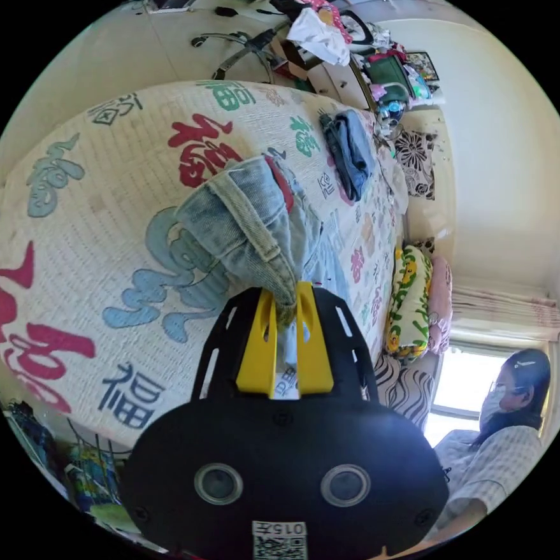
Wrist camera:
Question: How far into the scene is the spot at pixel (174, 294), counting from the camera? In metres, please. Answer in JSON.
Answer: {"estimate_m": 0.180}

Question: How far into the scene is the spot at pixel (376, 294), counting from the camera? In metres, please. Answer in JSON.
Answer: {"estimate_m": 0.782}

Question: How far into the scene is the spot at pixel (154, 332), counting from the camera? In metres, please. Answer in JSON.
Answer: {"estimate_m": 0.164}

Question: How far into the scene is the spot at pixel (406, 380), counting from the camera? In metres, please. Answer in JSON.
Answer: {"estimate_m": 0.968}

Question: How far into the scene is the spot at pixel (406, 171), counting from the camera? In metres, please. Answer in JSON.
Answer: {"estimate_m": 0.998}

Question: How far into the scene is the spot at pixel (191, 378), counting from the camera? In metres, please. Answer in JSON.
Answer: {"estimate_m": 0.187}

